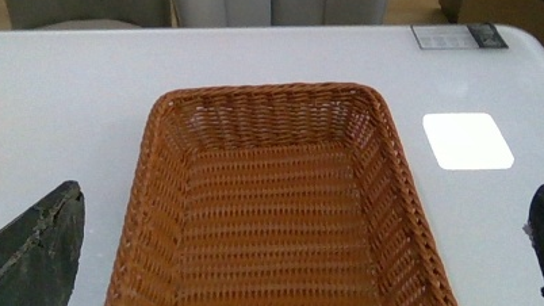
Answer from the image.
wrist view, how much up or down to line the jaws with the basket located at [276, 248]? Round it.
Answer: Estimate: 31 centimetres down.
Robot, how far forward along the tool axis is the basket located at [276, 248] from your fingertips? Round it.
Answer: 27 centimetres more.
